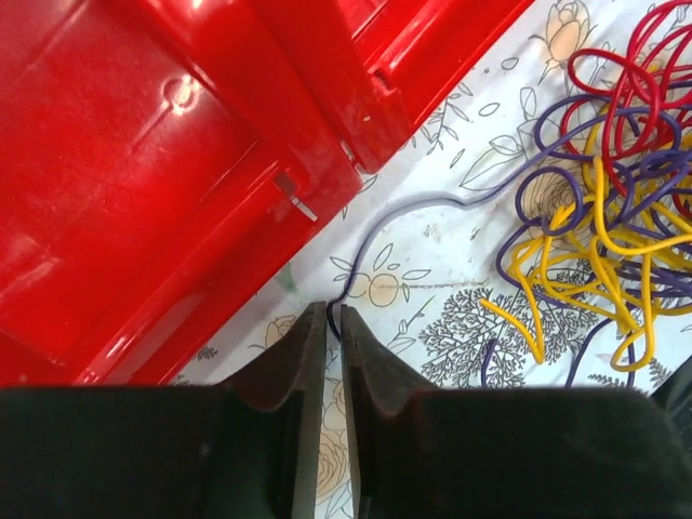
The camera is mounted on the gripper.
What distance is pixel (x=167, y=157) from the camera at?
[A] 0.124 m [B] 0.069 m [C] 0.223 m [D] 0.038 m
[A] 0.124 m
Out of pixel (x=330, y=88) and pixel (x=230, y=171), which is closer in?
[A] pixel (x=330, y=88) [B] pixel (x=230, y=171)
[A] pixel (x=330, y=88)
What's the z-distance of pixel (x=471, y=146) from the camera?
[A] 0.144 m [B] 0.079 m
[A] 0.144 m
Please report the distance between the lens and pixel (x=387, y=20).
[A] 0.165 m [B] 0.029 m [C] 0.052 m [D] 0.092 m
[D] 0.092 m
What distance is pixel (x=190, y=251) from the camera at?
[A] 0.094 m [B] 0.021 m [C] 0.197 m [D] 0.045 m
[A] 0.094 m
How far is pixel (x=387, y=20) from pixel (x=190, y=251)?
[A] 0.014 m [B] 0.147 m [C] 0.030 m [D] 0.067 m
[D] 0.067 m
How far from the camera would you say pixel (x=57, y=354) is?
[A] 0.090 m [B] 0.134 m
[B] 0.134 m
